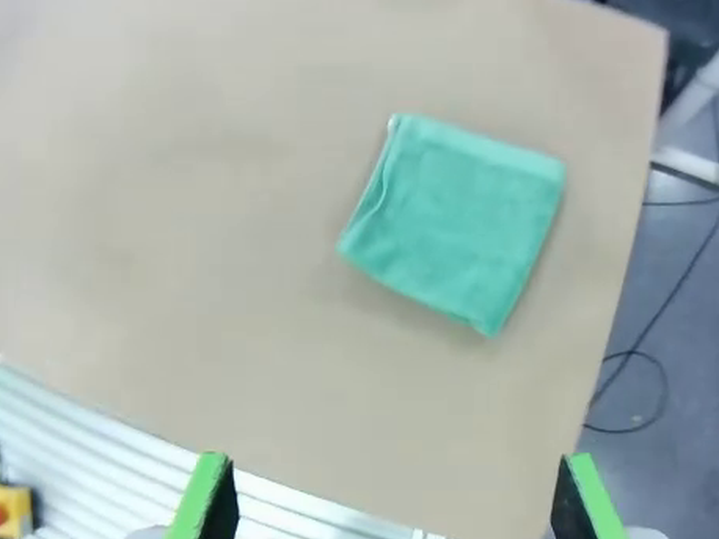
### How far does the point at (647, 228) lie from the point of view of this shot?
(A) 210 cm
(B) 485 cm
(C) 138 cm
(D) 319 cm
C

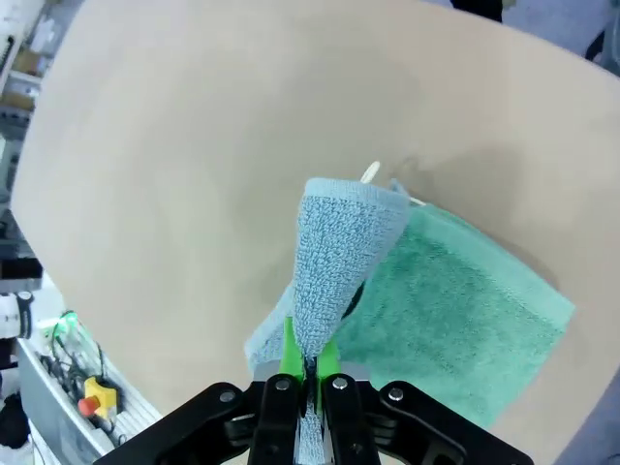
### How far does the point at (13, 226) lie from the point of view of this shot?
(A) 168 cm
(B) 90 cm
A

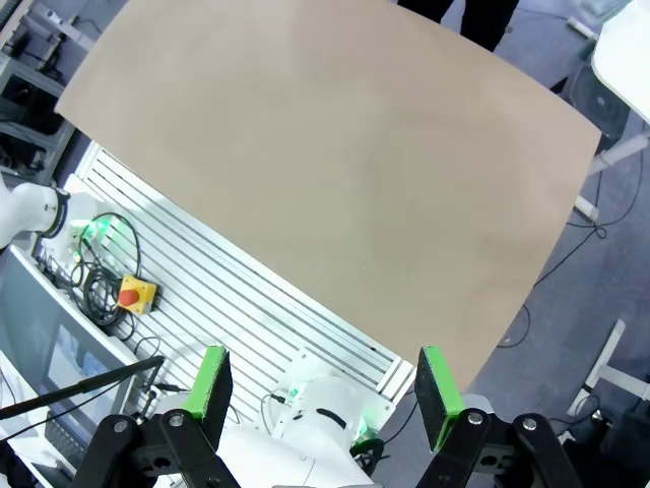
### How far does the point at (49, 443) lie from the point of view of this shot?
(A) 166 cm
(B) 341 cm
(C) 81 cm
C

